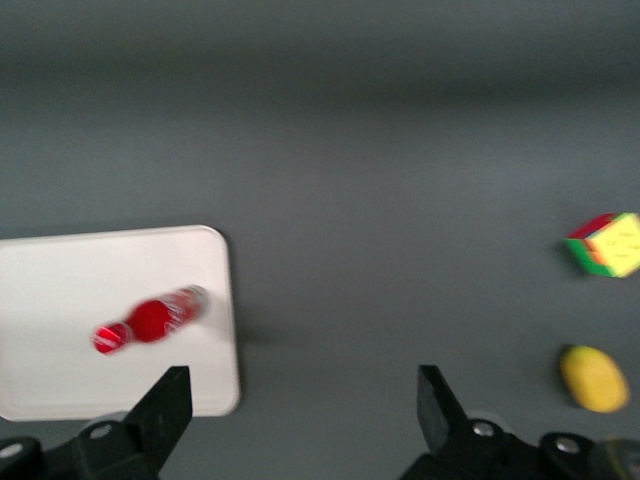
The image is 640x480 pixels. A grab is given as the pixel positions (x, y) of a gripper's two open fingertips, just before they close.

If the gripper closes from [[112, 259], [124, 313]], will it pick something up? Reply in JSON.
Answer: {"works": false, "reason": "finger_hits_object"}

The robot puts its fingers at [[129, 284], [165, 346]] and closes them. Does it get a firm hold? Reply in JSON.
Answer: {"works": false, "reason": "slips"}

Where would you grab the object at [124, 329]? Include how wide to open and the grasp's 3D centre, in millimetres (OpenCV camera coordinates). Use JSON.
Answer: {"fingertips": [[129, 309], [138, 350]], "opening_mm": 42, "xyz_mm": [-192, 90, 385]}

